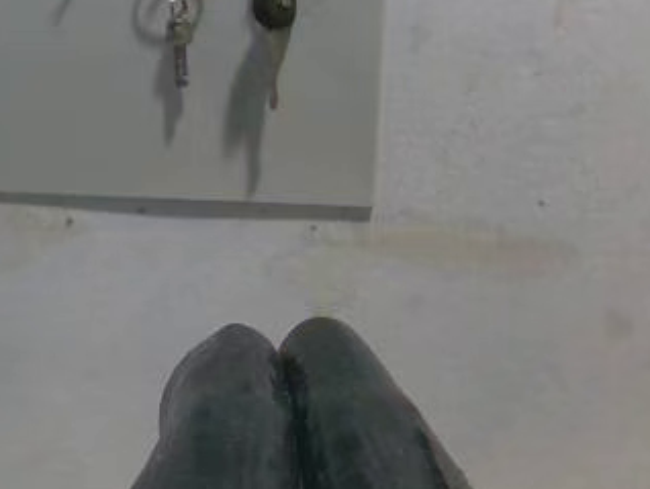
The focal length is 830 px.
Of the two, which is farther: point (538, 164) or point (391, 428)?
point (538, 164)

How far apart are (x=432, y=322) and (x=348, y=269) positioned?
0.063 meters

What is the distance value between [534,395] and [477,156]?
156 mm

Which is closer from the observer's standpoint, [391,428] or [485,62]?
[391,428]

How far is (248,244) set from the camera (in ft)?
1.762

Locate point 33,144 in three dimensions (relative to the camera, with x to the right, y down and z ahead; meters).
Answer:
(-0.197, -0.069, 0.542)

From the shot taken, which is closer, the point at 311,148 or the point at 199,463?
the point at 199,463

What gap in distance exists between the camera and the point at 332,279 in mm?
536

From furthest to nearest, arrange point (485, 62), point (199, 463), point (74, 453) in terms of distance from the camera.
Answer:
point (74, 453) > point (485, 62) > point (199, 463)

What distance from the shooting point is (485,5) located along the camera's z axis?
1.639ft

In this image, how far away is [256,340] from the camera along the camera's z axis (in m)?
0.088

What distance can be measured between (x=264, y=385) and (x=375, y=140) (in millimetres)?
446

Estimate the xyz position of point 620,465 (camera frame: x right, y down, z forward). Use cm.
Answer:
(18.5, 14.0, 54.1)

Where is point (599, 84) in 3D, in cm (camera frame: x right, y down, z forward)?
(15.4, -9.0, 50.3)

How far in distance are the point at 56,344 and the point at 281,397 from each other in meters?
0.531

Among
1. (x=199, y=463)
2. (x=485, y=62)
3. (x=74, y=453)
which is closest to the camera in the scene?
(x=199, y=463)

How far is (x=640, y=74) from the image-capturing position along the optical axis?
0.501 m

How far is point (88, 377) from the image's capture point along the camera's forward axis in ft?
1.878

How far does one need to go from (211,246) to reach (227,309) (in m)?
0.044

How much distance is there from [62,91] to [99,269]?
121 millimetres

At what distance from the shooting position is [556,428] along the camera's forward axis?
54.1 centimetres

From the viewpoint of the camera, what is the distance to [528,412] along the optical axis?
0.541 meters

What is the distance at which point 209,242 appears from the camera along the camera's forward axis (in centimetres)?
54.0
